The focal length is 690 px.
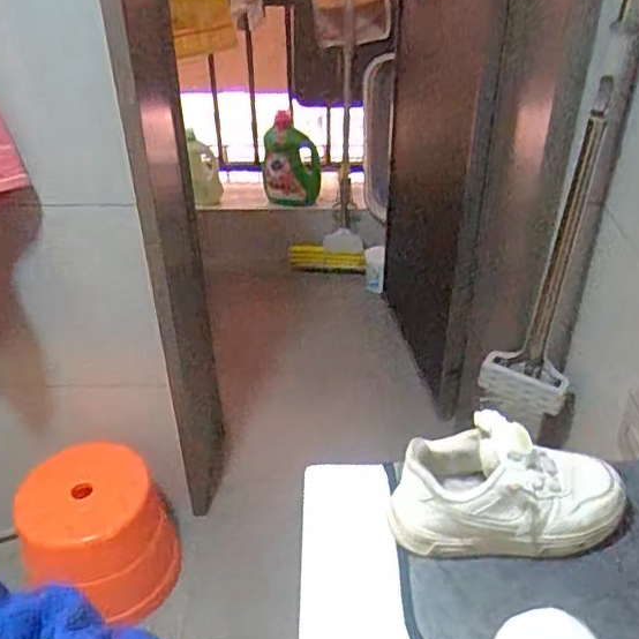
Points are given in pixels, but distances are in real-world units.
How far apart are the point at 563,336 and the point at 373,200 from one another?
1.110 meters

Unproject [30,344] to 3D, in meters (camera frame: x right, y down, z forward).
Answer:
(-0.537, 0.046, 1.296)

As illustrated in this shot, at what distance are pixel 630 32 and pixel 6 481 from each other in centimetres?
135.5

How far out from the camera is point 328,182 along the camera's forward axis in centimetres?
228.2

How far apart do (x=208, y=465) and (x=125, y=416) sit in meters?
0.233

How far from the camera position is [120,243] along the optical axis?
1.207m

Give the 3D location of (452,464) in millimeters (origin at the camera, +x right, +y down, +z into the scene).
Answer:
(110, 120, 571)

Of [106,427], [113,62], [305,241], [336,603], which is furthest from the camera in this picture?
[305,241]

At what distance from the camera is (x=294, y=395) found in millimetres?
2339

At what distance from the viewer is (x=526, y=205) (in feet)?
5.065

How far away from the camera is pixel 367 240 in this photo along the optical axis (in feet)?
7.425

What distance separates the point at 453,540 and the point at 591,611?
0.111 m

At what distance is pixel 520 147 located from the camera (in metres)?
1.463

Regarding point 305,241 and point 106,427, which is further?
point 305,241

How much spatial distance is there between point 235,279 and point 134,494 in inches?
49.43

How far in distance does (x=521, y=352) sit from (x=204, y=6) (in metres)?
1.320

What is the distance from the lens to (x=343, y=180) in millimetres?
2272

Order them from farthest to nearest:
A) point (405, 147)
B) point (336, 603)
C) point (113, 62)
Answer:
point (405, 147)
point (113, 62)
point (336, 603)

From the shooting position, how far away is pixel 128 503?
1.283 meters

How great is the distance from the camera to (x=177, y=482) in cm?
151.0

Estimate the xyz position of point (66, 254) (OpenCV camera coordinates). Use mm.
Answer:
(-434, -112, 1194)

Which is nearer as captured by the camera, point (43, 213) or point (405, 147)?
point (43, 213)

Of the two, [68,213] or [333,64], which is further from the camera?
[333,64]
